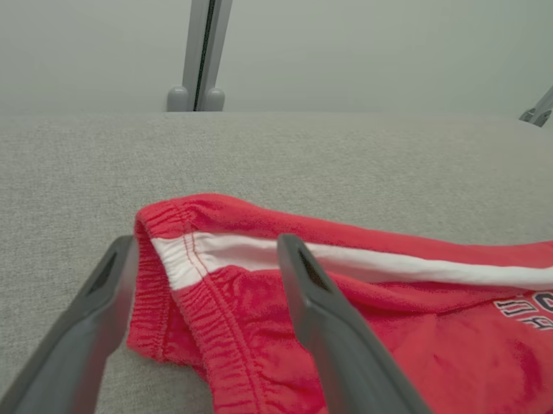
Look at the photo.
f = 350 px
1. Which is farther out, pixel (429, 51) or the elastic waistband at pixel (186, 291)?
Pixel (429, 51).
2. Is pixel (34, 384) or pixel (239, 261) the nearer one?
Pixel (34, 384).
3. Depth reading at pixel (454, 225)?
12.1 inches.
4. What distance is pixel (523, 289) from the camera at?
8.9 inches.
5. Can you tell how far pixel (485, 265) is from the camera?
8.1 inches.
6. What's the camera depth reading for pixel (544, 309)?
8.8 inches.
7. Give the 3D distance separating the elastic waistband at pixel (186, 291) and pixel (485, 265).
6.4 inches.
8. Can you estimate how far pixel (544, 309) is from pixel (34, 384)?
10.3 inches.
